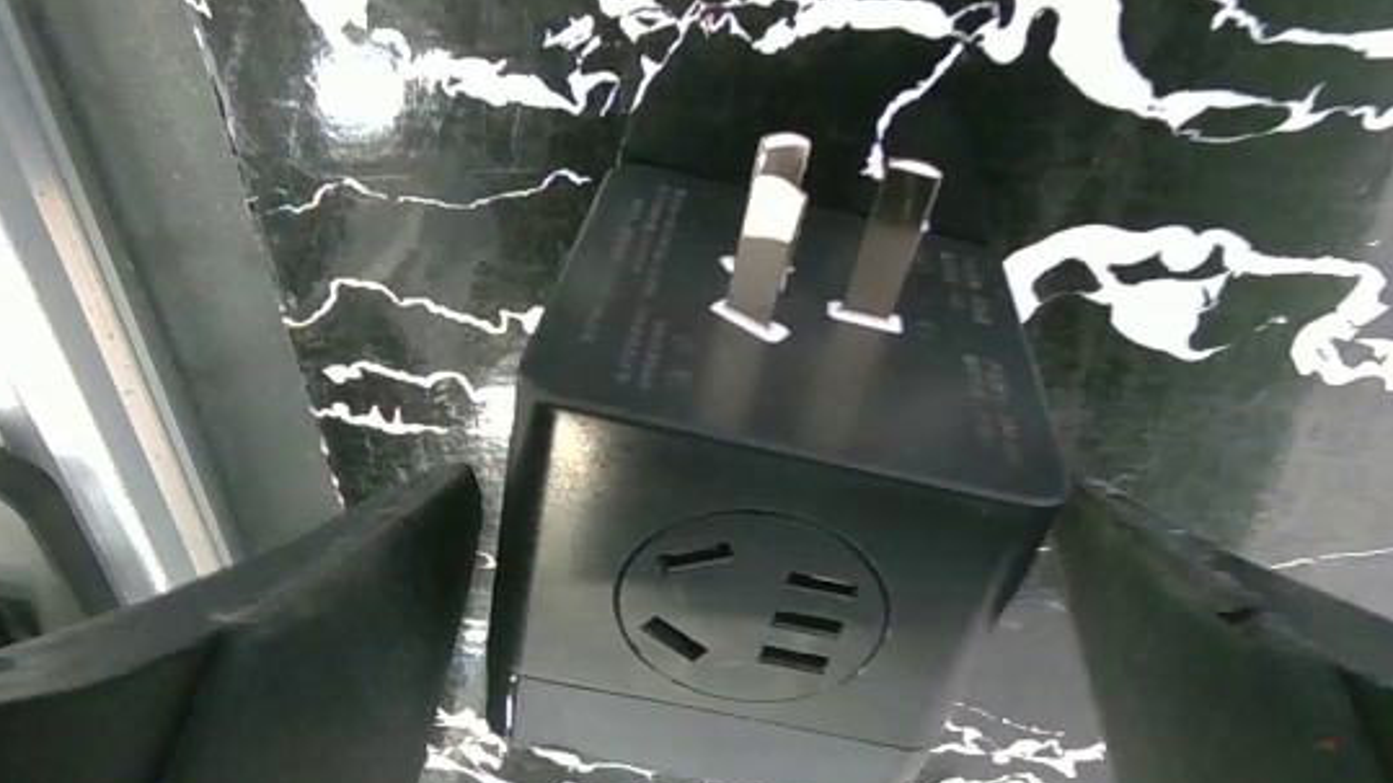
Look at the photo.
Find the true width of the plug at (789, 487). Around 5.6 centimetres across.
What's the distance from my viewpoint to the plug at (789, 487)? About 10.4 centimetres.
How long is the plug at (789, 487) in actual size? About 8.0 centimetres, I think.
